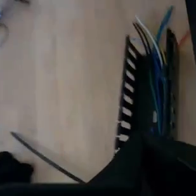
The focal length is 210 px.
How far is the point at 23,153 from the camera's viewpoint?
1.060ft

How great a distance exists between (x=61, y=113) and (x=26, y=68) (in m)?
0.124

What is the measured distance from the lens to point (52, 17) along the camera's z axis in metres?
0.377

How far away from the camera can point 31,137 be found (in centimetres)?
32.4

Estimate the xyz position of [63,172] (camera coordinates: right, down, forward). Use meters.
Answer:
(-0.044, 0.097, 0.274)

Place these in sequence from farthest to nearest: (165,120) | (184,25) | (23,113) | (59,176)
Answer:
(23,113) > (59,176) > (184,25) > (165,120)

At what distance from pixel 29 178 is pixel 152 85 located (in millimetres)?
212

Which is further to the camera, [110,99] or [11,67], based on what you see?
[11,67]

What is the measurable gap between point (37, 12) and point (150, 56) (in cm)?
25.9

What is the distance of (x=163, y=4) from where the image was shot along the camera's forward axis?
260mm

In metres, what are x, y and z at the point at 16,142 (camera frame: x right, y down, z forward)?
(-0.127, 0.070, 0.340)

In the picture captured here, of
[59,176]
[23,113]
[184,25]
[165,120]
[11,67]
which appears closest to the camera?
[165,120]

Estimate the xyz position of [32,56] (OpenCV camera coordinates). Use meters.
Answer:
(-0.111, -0.071, 0.377)

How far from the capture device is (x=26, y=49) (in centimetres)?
39.3

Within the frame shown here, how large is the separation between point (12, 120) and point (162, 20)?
0.280m

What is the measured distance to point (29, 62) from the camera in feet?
1.237

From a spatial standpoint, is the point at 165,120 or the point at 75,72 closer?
the point at 165,120

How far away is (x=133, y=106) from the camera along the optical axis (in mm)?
242

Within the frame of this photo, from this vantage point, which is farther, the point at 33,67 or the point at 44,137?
the point at 33,67

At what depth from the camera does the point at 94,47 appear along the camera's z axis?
0.997ft

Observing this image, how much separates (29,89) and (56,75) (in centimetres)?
5.9

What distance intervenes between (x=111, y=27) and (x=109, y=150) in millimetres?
172

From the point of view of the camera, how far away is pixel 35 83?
35.4 centimetres
